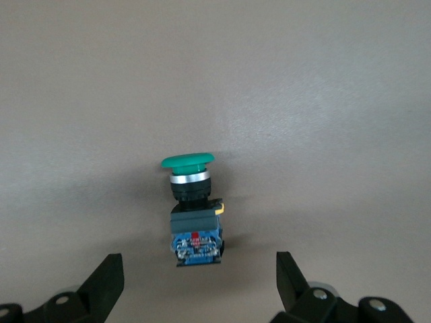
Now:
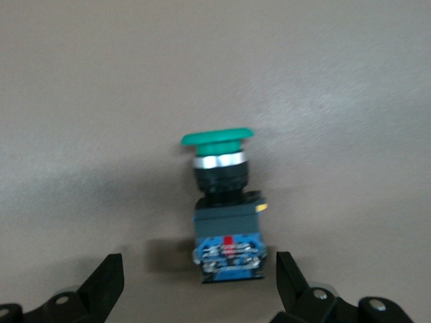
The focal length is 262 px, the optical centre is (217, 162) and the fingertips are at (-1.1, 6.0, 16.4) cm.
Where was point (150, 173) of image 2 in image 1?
[140, 185]
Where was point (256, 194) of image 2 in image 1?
[217, 201]
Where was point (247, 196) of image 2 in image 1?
[210, 203]
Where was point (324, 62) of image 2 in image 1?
[271, 101]
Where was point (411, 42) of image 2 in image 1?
[336, 85]
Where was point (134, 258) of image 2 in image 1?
[127, 249]
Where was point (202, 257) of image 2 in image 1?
[176, 247]
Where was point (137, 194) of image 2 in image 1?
[130, 201]
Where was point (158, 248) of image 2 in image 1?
[145, 241]
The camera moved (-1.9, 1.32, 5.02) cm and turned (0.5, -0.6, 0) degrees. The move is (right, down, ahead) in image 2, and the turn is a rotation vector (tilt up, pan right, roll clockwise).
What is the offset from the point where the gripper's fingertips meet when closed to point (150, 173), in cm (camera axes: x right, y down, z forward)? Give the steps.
Match in image 1: (140, 185)
Lens distortion: small
Corrected for the turn = (140, 185) rotated by (-0.5, 0.6, 0) degrees = (143, 187)
Shift in y = 187 - 173 = 14 px
Pixels from centre = 187 - 162 = 25 px
Depth = (focal length * move down - pixels from centre * move ahead) / shift = (262 * 1.32 - 25 * 5.02) / 14 = (345.84 - 125.5) / 14 = 220.34 / 14 = 15.7 cm
Right of the camera = (x - centre x) * depth / focal length = (150 - 217) * 15.7 / 262 = -4.0 cm
Down from the camera = (y - centre y) * depth / focal length = (173 - 162) * 15.7 / 262 = 0.7 cm
Offset = (right, down, depth) - fingertips = (-4.0, 0.7, 15.7) - (-1.1, 6.0, 16.4) = (-2.9, -5.3, -0.7) cm
Would the fingertips close on that exact spot? no
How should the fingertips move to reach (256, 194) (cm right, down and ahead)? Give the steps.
Match in image 1: (217, 201)
Lens distortion: small
Corrected for the turn = (217, 201) rotated by (-0.5, 0.6, 0) degrees = (220, 203)
Shift in x = 220 - 256 = -36 px
Pixels from centre = 220 - 217 = 3 px
Depth = (focal length * move right - pixels from centre * move ahead) / shift = (262 * (-1.9) - 3 * 5.02) / (-36) = (-497.8 - 15.06) / (-36) = -512.86 / (-36) = 14.2 cm
Right of the camera = (x - centre x) * depth / focal length = (256 - 217) * 14.2 / 262 = 2.1 cm
Down from the camera = (y - centre y) * depth / focal length = (194 - 162) * 14.2 / 262 = 1.7 cm
Offset = (right, down, depth) - fingertips = (2.1, 1.7, 14.2) - (-1.1, 6.0, 16.4) = (3.2, -4.3, -2.2) cm
Would the fingertips close on that exact spot? no
